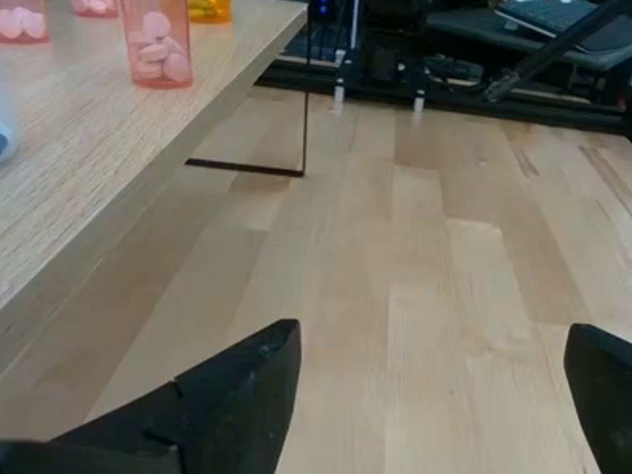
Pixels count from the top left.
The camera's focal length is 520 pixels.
The surface at <189, 299> and the surface at <583, 31> are 63.1 cm apart.
Checking the surface at <407, 42> against the surface at <560, 446>, the farther from the camera turns out to be the surface at <407, 42>.
From the lens, the surface at <42, 160> is about 15.1 cm away.
Of the surface at <201, 10> and the surface at <583, 31>, the camera is closer to the surface at <201, 10>.
The surface at <426, 23> appears at a camera distance of 70.6 cm.
The range from the camera to the surface at <189, 299> is 34.1 cm.
The distance of the surface at <426, 23> from the surface at <407, 42> is about 5.2 cm.
